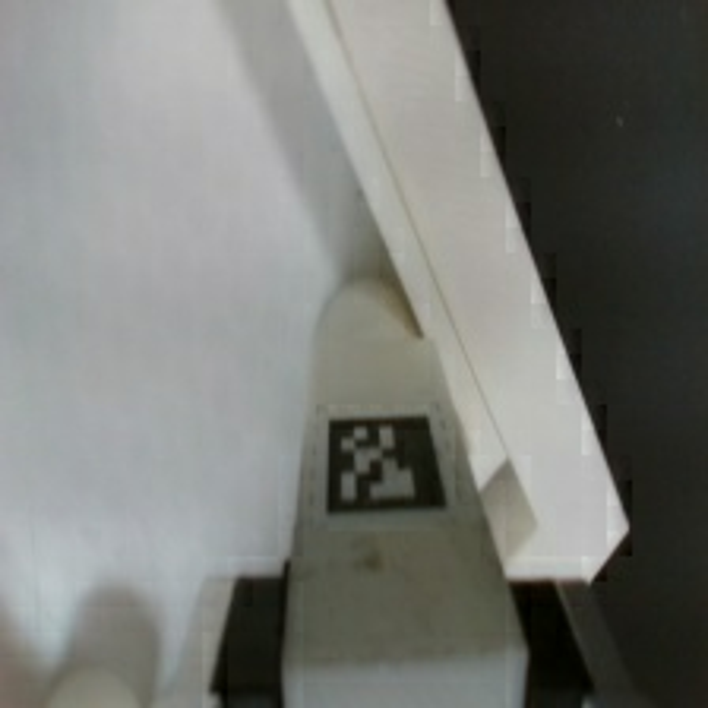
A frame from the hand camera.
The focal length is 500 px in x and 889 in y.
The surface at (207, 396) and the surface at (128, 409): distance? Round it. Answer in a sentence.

The segment joining the surface at (207, 396) and the surface at (128, 409) has a length of 2 centimeters.

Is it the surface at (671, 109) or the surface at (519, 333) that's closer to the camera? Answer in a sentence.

Measured from the camera, the closer of the surface at (671, 109) and the surface at (519, 333) is the surface at (519, 333).

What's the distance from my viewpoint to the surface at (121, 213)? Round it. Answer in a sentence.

The distance from the camera to the surface at (121, 213) is 14 centimeters.

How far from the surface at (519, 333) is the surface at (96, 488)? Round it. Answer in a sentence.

Measured in 3D, the distance from the surface at (96, 488) to the surface at (519, 333) is 13 centimeters.

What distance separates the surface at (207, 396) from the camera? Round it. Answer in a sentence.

From where the picture was taken, the surface at (207, 396) is about 15 centimeters away.

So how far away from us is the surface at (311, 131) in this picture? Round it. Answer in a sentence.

From the viewpoint of this photo, the surface at (311, 131) is 14 centimeters away.

